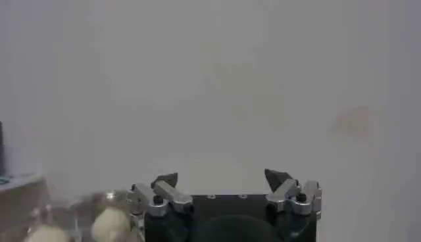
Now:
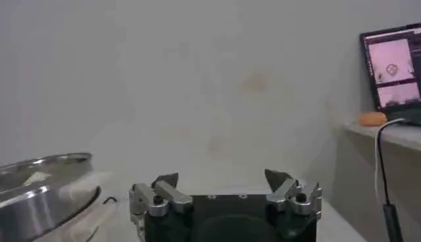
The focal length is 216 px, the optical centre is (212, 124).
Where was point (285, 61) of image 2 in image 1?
[396, 97]
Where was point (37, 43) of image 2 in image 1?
[124, 76]
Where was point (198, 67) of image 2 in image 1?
[277, 101]
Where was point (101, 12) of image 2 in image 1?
[180, 45]
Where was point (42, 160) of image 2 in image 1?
[113, 195]
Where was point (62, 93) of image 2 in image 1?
[138, 122]
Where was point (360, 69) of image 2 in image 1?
out of view
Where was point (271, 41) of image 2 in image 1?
[375, 72]
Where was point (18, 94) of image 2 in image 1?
[104, 120]
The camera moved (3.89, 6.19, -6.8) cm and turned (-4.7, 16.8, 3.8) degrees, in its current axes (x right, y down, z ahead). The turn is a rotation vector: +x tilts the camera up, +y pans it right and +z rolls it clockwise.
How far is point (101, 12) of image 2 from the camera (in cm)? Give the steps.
Match in image 1: (180, 45)
Lens distortion: small
Without the rotation = (180, 45) rotated by (4.7, -16.8, -3.8) degrees = (101, 20)
Disparity in y = 20 - 12 = 8 px, too small to triangulate
Depth ≈ 66.6 cm
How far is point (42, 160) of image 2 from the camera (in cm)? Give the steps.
Match in image 1: (113, 195)
Lens distortion: small
Without the rotation = (113, 195) rotated by (4.7, -16.8, -3.8) degrees = (32, 198)
Disparity in y = 198 - 160 = 38 px
Pixels from centre = 198 - 124 = 74 px
Depth = (focal length × move down - pixels from centre × move ahead) / disparity = (216 × 6.19 - 74 × (-6.8)) / 38 = (1337.04 - (-503.2)) / 38 = 1840.24 / 38 = 48.4 cm
